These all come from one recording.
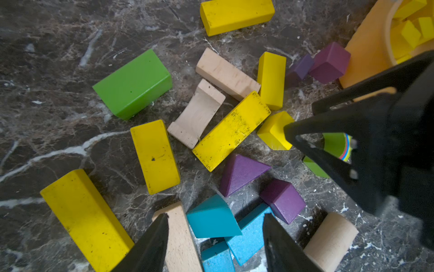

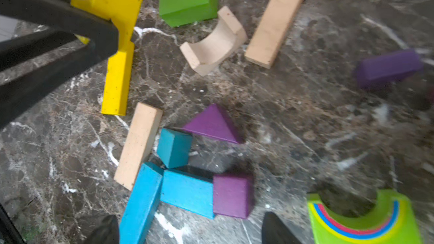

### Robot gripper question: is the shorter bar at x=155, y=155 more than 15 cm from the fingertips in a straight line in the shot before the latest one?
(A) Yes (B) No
B

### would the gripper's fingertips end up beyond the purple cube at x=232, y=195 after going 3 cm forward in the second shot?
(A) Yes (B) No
B

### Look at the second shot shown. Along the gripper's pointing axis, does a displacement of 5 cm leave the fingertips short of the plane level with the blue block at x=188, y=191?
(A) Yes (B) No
A

